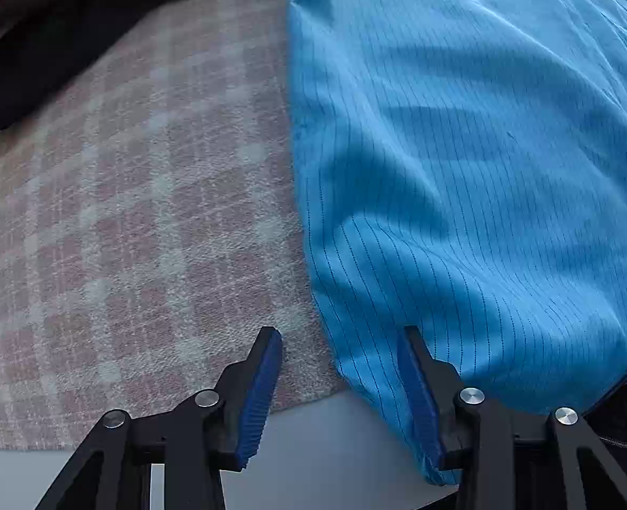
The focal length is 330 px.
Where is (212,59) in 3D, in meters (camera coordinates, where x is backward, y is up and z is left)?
(-0.166, 0.117, 0.063)

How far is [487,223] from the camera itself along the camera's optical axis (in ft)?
0.41

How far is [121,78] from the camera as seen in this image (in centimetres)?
16.5

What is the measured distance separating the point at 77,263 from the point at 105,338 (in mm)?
43

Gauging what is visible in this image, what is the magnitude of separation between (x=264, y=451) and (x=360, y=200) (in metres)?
0.12

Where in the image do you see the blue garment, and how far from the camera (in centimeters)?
(494, 144), 13.4 centimeters

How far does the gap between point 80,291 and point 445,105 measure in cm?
20.7

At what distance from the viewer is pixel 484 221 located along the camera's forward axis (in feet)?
0.41

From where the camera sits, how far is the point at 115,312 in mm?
138

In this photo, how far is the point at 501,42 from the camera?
0.470ft

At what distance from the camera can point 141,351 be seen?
0.14m

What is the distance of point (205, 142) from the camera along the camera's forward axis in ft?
0.51

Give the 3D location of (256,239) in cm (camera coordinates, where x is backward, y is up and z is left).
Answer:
(-14.5, 0.7, 2.5)

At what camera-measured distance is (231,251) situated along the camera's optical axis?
14.4 cm

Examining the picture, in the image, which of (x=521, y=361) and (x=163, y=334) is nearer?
(x=521, y=361)

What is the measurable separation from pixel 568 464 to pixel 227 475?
5.45 inches

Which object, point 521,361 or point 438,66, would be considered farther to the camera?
point 438,66
